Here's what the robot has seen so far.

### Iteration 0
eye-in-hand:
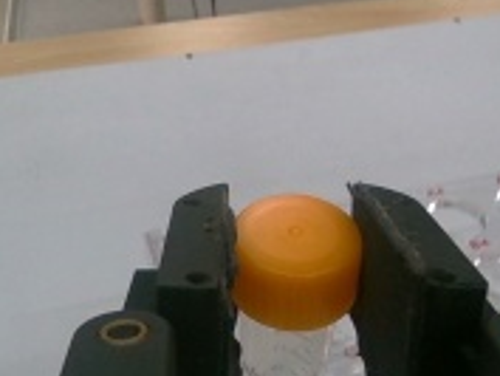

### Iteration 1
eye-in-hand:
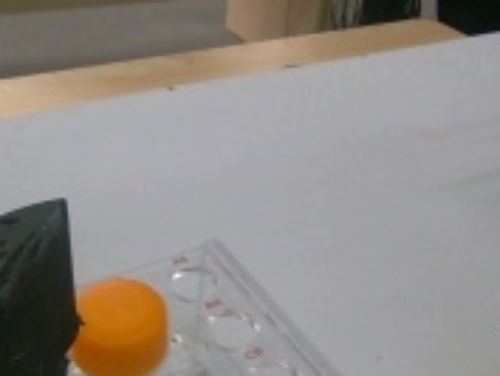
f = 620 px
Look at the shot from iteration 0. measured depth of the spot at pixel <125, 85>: 15 inches
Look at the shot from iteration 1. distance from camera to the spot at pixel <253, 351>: 7 inches
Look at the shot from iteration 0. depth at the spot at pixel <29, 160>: 13 inches
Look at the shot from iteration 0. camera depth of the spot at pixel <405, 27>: 18 inches
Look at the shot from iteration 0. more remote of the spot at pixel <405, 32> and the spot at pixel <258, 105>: the spot at pixel <405, 32>
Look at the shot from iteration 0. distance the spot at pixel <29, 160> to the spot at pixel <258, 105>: 5 inches
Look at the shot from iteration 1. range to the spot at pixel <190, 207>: 14 inches
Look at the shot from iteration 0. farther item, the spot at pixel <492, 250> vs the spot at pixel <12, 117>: the spot at pixel <12, 117>
